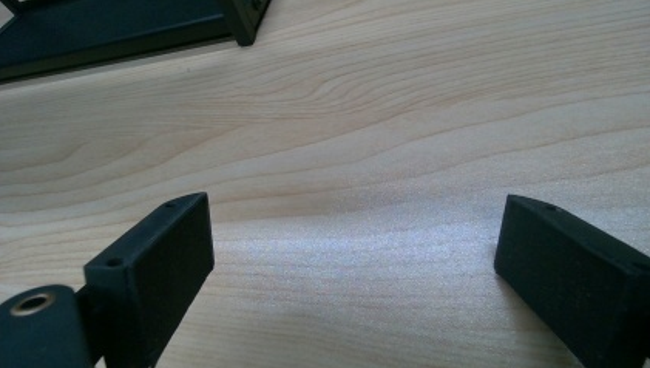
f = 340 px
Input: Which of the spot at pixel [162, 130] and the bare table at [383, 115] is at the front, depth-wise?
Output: The bare table at [383, 115] is closest.
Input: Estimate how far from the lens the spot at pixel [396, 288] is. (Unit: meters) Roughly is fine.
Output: The camera is 0.08 meters from the spot at pixel [396, 288].
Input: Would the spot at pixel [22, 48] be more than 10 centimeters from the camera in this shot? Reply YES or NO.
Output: YES
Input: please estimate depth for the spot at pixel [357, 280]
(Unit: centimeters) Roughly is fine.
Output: 8 centimeters from the camera.
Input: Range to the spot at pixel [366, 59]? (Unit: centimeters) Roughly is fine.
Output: Close to 13 centimeters.
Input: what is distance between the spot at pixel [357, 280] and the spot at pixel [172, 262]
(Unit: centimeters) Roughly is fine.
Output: About 4 centimeters.
